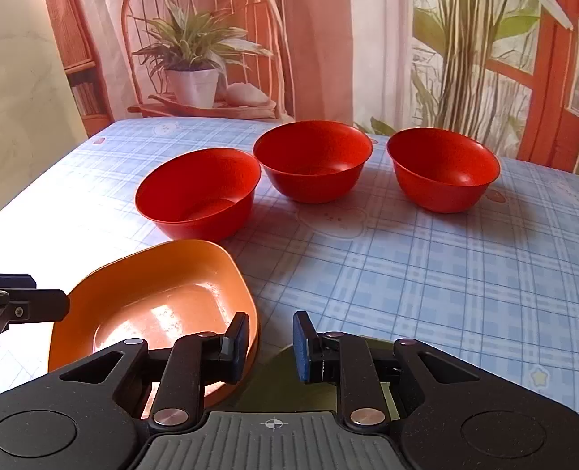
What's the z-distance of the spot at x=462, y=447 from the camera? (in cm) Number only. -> 4.4
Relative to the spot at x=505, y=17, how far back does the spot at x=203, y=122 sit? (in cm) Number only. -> 21.6
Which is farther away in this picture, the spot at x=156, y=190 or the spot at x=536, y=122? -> spot at x=536, y=122
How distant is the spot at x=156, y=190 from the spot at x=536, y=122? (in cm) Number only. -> 53.0
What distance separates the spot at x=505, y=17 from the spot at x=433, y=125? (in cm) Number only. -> 22.7
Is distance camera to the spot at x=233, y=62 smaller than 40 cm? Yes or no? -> no
